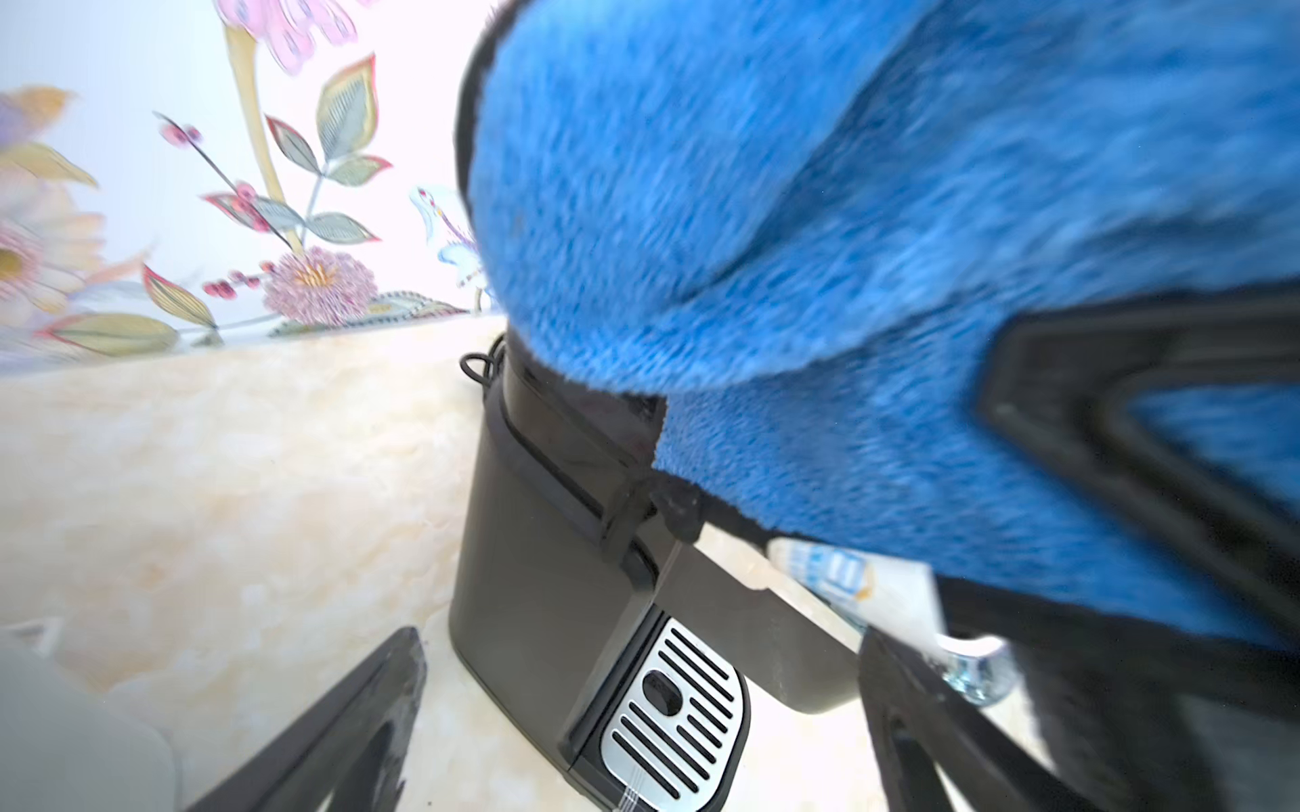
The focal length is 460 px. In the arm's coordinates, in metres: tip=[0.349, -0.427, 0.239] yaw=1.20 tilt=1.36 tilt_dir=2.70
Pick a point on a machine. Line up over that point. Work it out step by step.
Machine: pixel (533, 561)
Going straight down, the gripper lands: below the image
Gap right in the image ≈ -0.021 m
Gap up in the image ≈ 0.062 m
Image right, in the arm's axes = (cos(yaw), sin(yaw)) = (cos(1.20), sin(1.20)) = (0.362, 0.932)
Image up, in the arm's axes = (-sin(yaw), cos(yaw)) = (-0.932, 0.362)
Move = gap right × image right + gap up × image up = -0.021 × (0.362, 0.932) + 0.062 × (-0.932, 0.362) = (-0.065, 0.003) m
New position = tip + move = (0.349, -0.427) + (-0.065, 0.003) = (0.284, -0.424) m
Distance to move = √((-0.065)² + 0.003²) = 0.065 m
Lined up before the move (within 0.02 m)? 0.065 ≥ 0.02, so no
